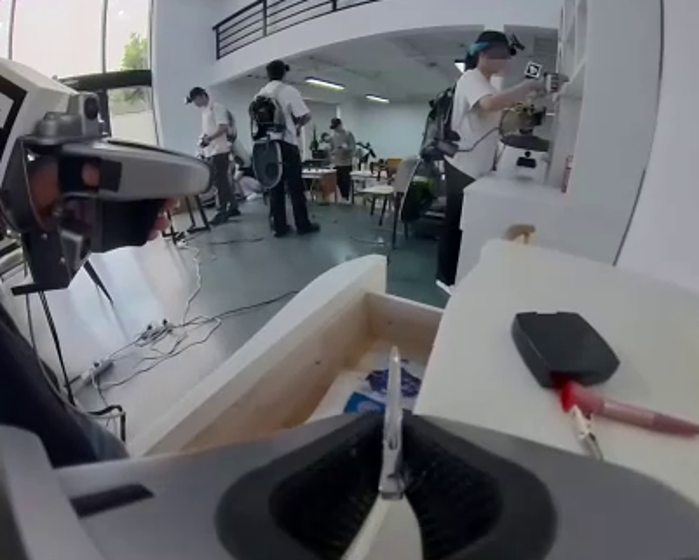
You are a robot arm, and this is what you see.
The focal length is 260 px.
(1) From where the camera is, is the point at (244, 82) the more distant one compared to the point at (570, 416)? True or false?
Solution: True.
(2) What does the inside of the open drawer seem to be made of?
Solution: Light-coloured wood
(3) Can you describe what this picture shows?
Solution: A gripper holds a thin, shiny object above an open drawer beside a white surface, while several people wearing backpacks and headgear work in a bright room behind.
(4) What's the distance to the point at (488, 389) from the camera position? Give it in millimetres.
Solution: 147 mm.
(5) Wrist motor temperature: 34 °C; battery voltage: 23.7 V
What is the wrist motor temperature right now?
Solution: 34 °C
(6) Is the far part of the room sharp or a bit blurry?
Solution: A bit blurry
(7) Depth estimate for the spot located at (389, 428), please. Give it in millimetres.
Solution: 96 mm.
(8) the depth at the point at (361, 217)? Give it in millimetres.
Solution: 3266 mm.
